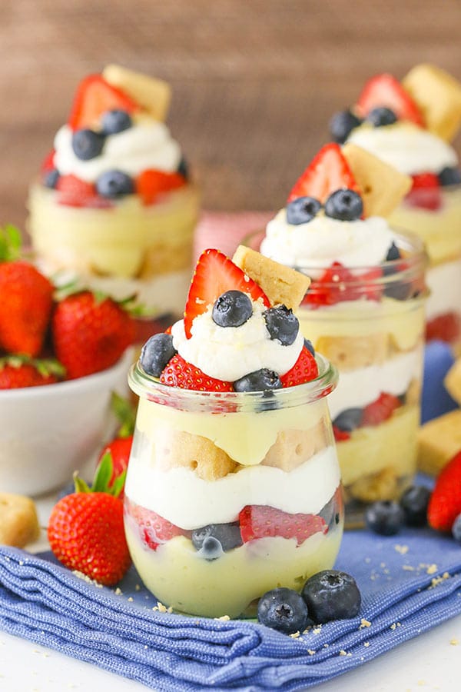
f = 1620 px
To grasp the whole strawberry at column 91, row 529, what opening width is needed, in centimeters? 2.6
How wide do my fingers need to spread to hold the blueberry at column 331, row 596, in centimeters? 2.0
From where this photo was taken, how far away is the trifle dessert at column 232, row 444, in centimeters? 51.7
